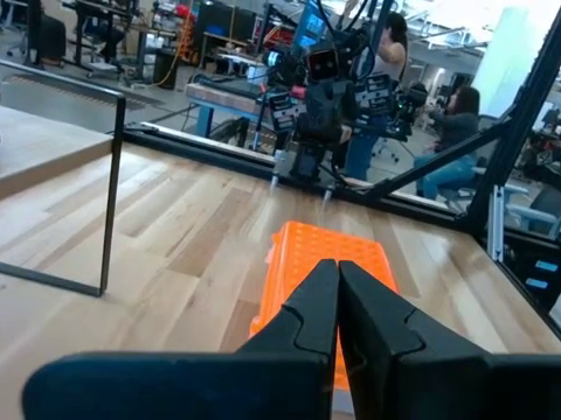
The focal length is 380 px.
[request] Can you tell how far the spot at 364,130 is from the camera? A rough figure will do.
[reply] 582 millimeters
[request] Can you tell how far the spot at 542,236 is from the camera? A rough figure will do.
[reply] 808 millimeters
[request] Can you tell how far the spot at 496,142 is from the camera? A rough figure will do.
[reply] 694 millimeters
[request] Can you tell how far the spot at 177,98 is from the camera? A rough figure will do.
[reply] 4132 millimeters
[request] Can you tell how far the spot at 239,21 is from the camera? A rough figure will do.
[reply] 3704 millimeters
